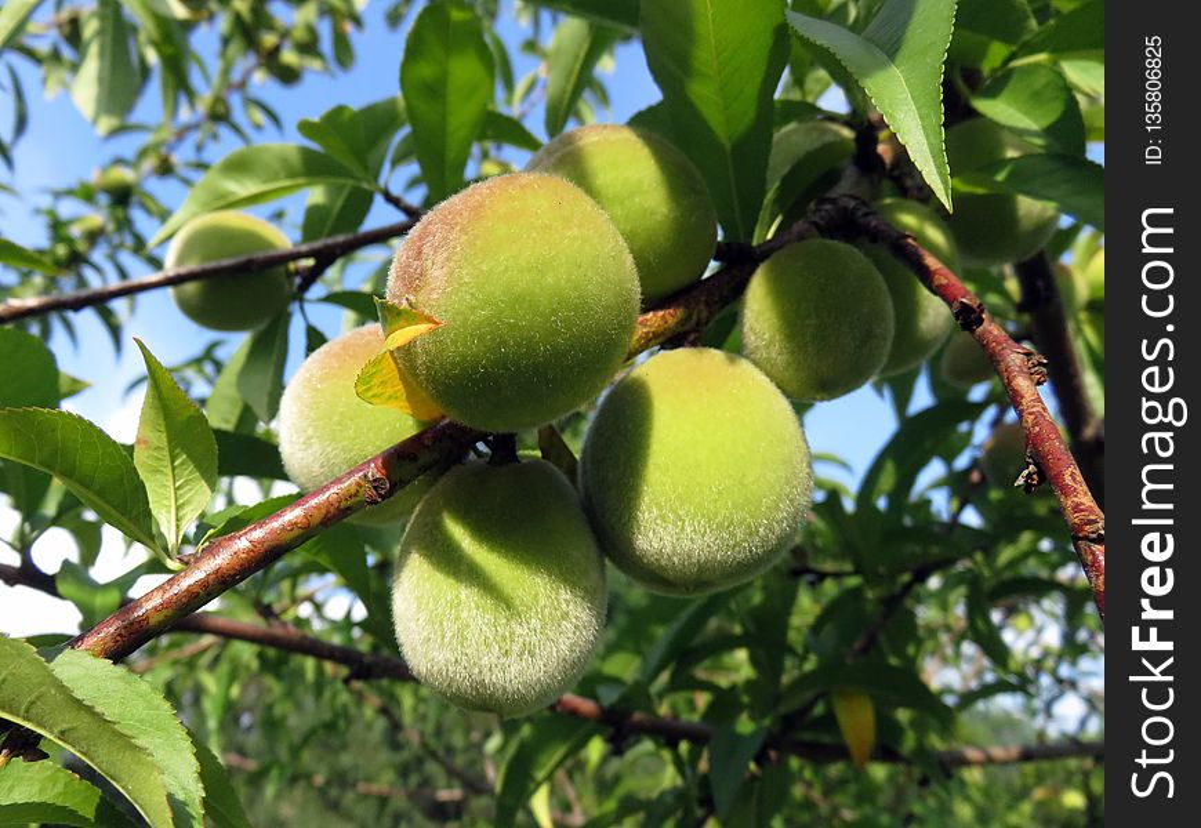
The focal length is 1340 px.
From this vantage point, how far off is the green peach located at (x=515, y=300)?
approximately 209 millimeters

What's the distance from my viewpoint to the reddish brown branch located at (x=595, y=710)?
approximately 383 millimeters

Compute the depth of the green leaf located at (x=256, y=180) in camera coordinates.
approximately 348 millimeters

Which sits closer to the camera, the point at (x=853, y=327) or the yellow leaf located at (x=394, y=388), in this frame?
the yellow leaf located at (x=394, y=388)

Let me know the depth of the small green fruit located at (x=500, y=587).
approximately 232 millimeters

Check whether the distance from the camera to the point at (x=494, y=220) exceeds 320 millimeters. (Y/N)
N

